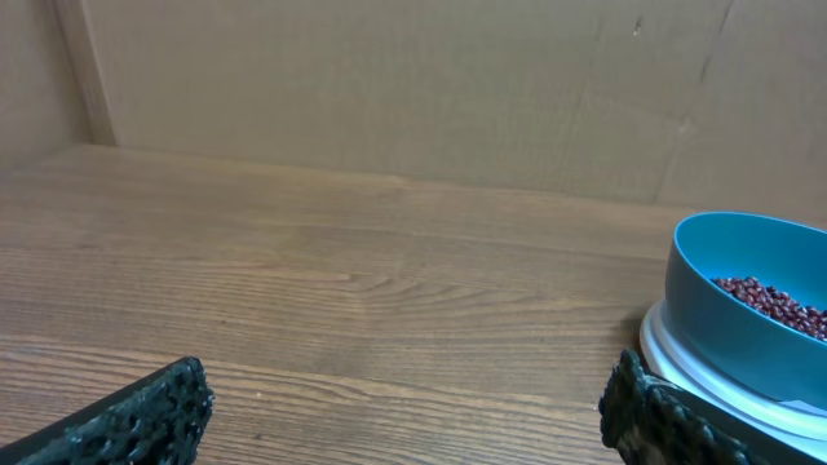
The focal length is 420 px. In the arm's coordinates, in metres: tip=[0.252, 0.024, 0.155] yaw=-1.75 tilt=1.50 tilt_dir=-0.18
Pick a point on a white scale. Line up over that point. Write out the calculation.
White scale: at (791, 420)
Spot straight below the gripper: below the image
Offset right in the image ≈ 0.242 m
Offset up in the image ≈ 0.099 m
Image right, in the arm's axes = (cos(yaw), sin(yaw)) = (cos(-1.75), sin(-1.75)) = (-0.178, -0.984)
Image up, in the arm's axes = (-sin(yaw), cos(yaw)) = (0.984, -0.178)
Move = offset right × image right + offset up × image up = 0.242 × (-0.178, -0.984) + 0.099 × (0.984, -0.178) = (0.054, -0.256) m
New position = tip + move = (0.252, 0.024) + (0.054, -0.256) = (0.306, -0.232) m
Length of the move = √(0.054² + (-0.256)²) = 0.262 m
Lined up already (within 0.02 m)? 0.262 ≥ 0.02, so no
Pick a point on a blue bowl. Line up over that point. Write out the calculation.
Blue bowl: at (728, 244)
Spot straight below the gripper: below the image
Offset right in the image ≈ 0.270 m
Offset up in the image ≈ 0.235 m
Image right, in the arm's axes = (cos(yaw), sin(yaw)) = (cos(-1.75), sin(-1.75)) = (-0.178, -0.984)
Image up, in the arm's axes = (-sin(yaw), cos(yaw)) = (0.984, -0.178)
Move = offset right × image right + offset up × image up = 0.270 × (-0.178, -0.984) + 0.235 × (0.984, -0.178) = (0.183, -0.308) m
New position = tip + move = (0.252, 0.024) + (0.183, -0.308) = (0.435, -0.284) m
Length of the move = √(0.183² + (-0.308)²) = 0.358 m
Lined up already (within 0.02 m)? 0.358 ≥ 0.02, so no
